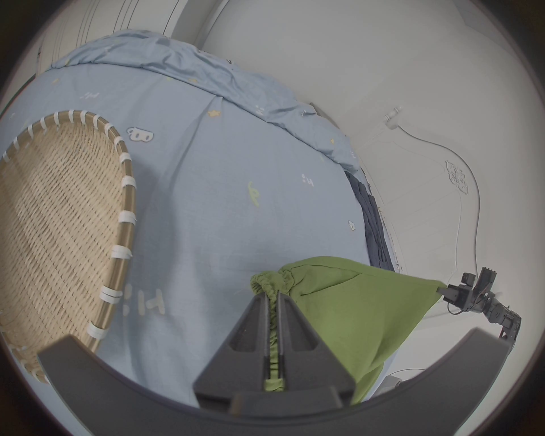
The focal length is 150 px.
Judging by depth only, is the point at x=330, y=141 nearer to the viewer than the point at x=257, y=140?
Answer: No.
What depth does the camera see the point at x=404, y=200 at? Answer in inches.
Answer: 28.5 inches.
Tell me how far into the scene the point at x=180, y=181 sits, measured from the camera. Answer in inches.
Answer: 7.5 inches.
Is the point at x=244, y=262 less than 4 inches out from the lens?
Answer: No.
